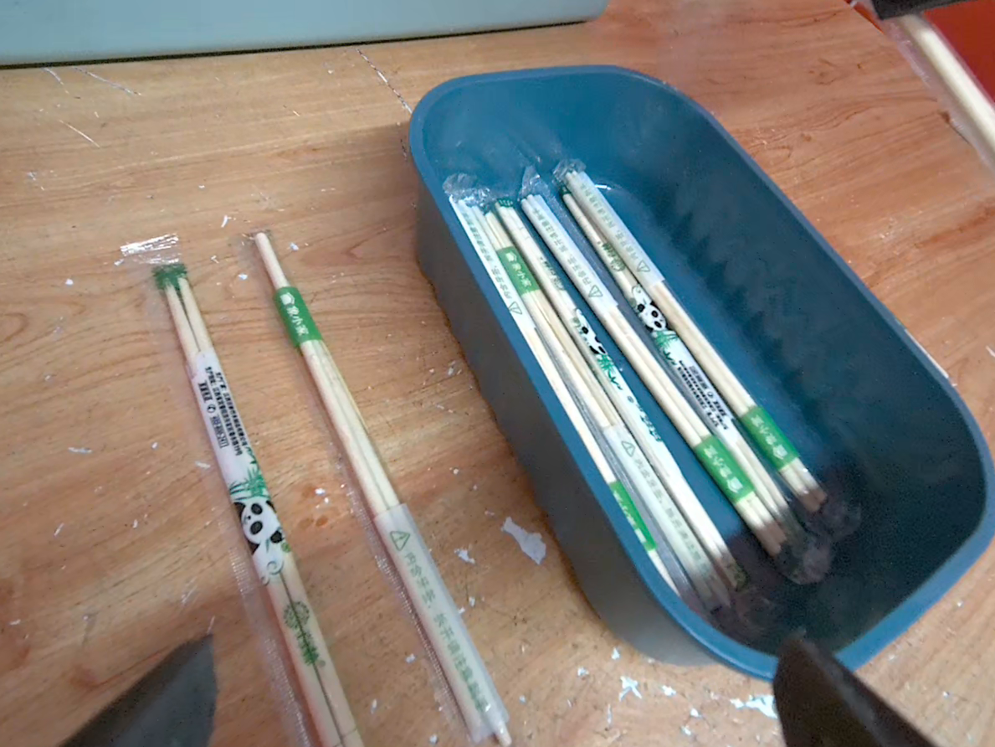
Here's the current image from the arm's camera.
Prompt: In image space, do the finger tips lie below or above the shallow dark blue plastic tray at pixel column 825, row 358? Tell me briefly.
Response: The finger tips appear below the shallow dark blue plastic tray at pixel column 825, row 358 in the 2D image.

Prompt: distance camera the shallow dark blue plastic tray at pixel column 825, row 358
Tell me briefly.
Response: Roughly 257 millimeters.

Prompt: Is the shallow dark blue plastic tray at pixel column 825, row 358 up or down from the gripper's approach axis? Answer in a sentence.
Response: Go down.

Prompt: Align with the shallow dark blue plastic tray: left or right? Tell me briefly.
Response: Right!

